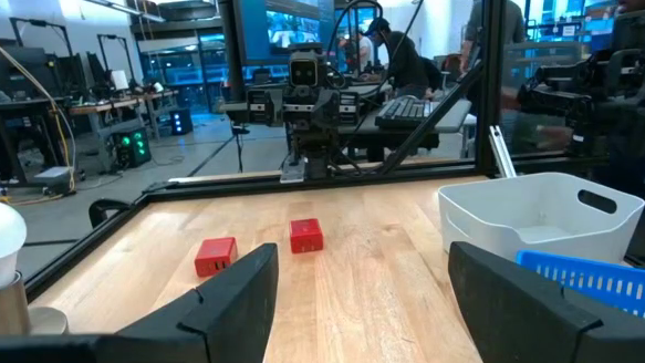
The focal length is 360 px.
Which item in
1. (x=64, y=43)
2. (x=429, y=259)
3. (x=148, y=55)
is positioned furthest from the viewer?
(x=148, y=55)

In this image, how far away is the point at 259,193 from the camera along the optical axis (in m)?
0.769

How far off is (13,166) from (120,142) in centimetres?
110.9

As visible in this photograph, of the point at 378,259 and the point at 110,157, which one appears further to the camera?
the point at 110,157

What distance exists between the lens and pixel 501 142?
719 mm

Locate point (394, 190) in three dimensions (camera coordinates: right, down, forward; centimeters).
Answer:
(14.6, 1.9, 72.3)

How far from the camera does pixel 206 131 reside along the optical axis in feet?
18.384

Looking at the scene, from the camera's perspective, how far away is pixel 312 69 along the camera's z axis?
0.579 meters

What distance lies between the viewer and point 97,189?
398.9 cm

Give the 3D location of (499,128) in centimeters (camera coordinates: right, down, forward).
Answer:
(36.4, -10.8, 73.0)

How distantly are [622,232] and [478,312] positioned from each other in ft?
1.366

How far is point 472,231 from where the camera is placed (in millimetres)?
388

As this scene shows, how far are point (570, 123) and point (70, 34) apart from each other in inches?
219.95

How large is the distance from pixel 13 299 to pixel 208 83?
17.676 feet

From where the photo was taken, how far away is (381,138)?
3.353 ft

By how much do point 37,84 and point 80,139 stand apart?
895 mm

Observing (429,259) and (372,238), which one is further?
(372,238)

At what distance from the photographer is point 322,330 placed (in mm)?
354

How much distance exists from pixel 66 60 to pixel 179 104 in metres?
1.436

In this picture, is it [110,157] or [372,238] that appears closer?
[372,238]

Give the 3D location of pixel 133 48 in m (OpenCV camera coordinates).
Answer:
(-2.675, -1.884, 5.136)

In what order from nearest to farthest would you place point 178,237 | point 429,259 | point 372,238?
point 429,259 → point 372,238 → point 178,237

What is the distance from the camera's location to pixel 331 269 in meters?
0.460
